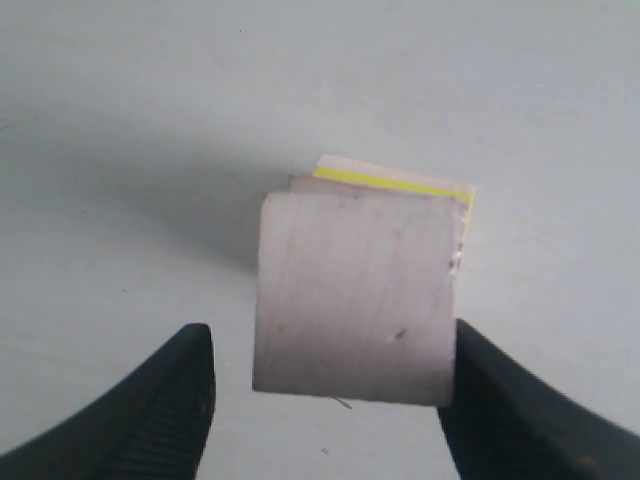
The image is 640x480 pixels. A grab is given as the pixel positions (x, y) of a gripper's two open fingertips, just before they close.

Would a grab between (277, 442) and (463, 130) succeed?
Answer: Yes

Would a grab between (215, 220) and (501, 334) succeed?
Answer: Yes

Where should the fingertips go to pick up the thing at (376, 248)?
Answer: [[242, 269], [490, 293]]

